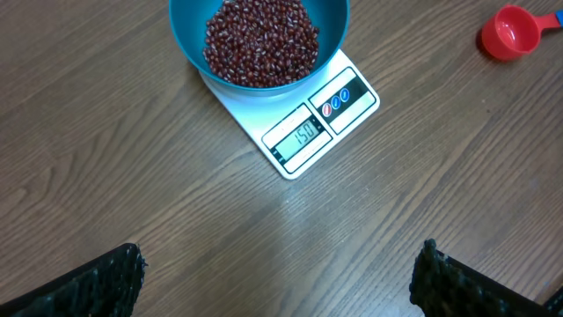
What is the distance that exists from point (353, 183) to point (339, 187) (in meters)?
0.017

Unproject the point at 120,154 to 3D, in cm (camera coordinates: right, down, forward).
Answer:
(-19.5, -0.6, 34.2)

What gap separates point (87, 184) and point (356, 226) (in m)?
0.324

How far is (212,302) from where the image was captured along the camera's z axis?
323mm

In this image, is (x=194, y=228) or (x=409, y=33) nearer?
(x=194, y=228)

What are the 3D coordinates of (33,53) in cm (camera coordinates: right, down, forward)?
(-31.3, -13.3, 35.5)

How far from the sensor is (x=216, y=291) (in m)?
0.325

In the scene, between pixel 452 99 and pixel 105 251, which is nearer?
pixel 105 251

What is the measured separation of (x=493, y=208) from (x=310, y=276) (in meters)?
0.242

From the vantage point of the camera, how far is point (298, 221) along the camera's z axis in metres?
0.340

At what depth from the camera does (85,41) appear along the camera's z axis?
0.360 metres

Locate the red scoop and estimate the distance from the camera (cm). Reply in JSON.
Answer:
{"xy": [511, 33], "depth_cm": 37.3}

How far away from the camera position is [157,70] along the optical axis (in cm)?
35.9

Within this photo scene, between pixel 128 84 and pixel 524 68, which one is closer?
pixel 128 84

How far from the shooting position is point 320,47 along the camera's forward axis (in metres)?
0.316

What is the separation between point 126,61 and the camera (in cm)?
35.9

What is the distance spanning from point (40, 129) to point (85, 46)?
4.60 inches

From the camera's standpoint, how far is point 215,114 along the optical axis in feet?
1.160
